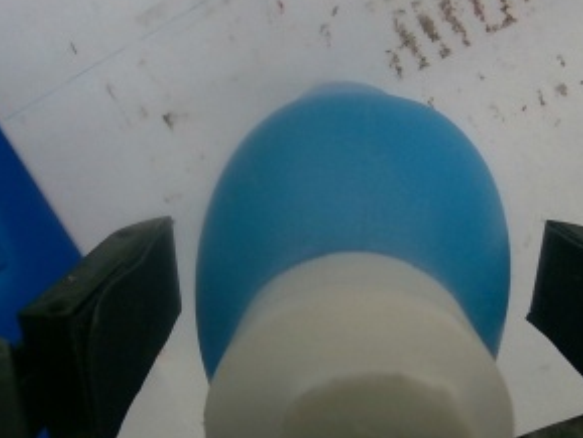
**Question:** What's the depth of the surface at <85, 114> in this frame?
**Answer:** 22.7 centimetres

**Question:** The surface at <81, 400> vs the surface at <41, 196>, which is nearer the lens?
**Answer:** The surface at <81, 400>

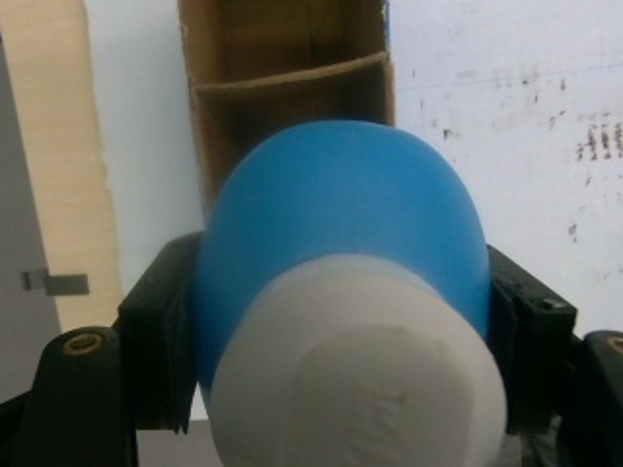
**Question:** What's the depth of the white cap located at <361, 374> in this frame?
**Answer:** 5.4 centimetres

**Question:** The surface at <244, 275> vs the surface at <476, 41>, which is nearer the lens?
**Answer:** The surface at <244, 275>

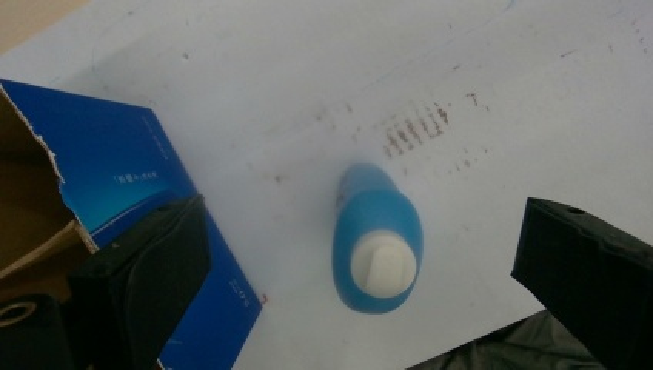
**Question:** What's the depth of the bottle located at <376, 235> in this frame?
**Answer:** 16.7 centimetres

